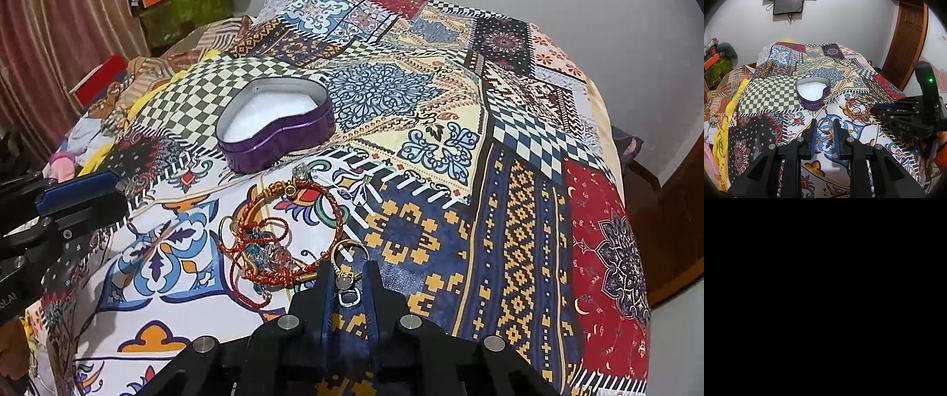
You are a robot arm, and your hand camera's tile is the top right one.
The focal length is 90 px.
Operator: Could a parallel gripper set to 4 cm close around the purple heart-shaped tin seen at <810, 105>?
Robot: No
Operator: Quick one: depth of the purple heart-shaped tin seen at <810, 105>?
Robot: About 21.8 cm
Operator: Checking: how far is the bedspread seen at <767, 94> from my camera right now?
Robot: About 24.0 cm
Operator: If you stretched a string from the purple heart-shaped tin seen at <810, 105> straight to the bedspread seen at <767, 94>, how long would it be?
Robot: About 14.1 cm
